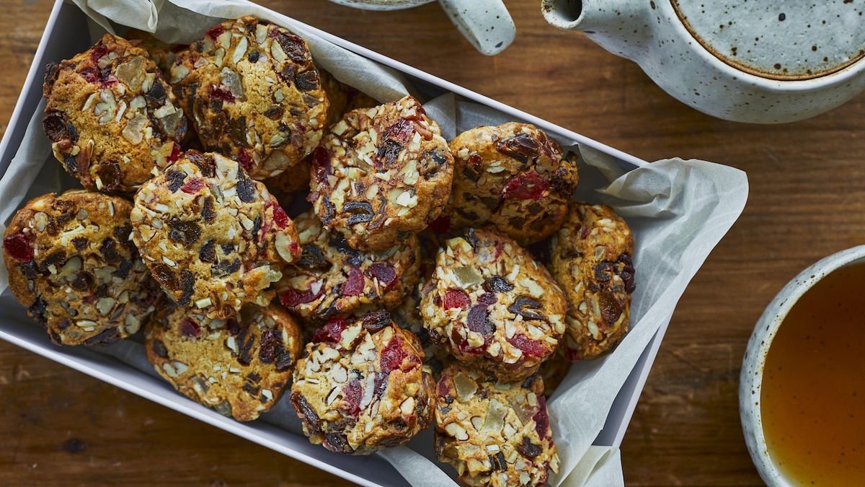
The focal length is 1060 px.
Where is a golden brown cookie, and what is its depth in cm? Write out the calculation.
Location: (212, 234)
Endpoints: (153, 179), (271, 293)
Apparent size = √((271 - 153)² + (293 - 179)²) = 164 px
True size ≈ 5.8 cm
Depth = focal length × true size / apparent size = 1060 × 5.8 / 164 = 37.5 cm
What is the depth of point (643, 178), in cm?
39.0
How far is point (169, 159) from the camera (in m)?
0.382
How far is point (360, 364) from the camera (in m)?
0.377
